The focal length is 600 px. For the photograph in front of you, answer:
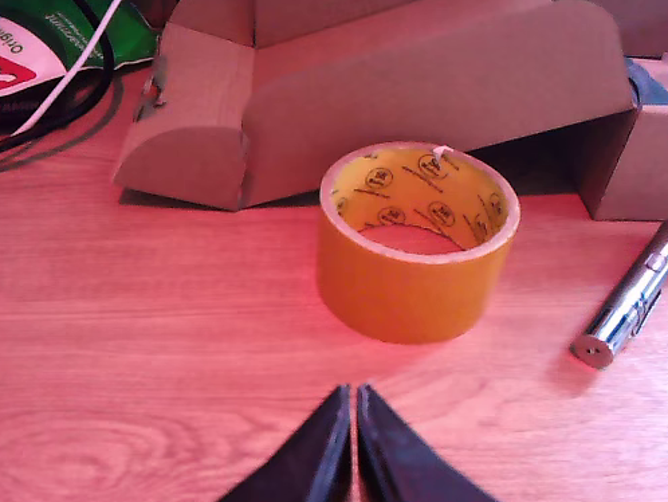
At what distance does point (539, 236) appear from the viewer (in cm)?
29.8

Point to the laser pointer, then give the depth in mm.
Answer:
(635, 294), 256 mm

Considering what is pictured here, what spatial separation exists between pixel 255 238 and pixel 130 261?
0.060m

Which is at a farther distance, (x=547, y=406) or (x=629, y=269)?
(x=629, y=269)

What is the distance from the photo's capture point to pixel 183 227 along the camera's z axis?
0.310 m

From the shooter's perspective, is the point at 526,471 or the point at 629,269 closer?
the point at 526,471

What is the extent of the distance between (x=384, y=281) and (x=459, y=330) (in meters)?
0.047

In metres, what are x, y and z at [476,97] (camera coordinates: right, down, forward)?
(0.066, -0.071, 0.286)

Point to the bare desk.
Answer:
(97, 387)

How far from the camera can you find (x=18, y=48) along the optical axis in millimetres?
403

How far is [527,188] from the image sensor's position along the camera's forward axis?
1.076 feet

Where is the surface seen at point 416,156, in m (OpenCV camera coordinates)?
(0.038, -0.043, 0.280)

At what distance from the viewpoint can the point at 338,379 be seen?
0.241 metres

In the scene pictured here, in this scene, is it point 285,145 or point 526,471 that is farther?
point 285,145

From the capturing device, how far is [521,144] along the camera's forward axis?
0.359 meters

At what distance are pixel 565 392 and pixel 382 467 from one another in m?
0.164

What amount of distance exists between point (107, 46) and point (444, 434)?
338 mm

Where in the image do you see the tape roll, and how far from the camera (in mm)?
(417,242), 298 mm

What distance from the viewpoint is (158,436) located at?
22.5 cm

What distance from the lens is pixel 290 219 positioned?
0.312 metres
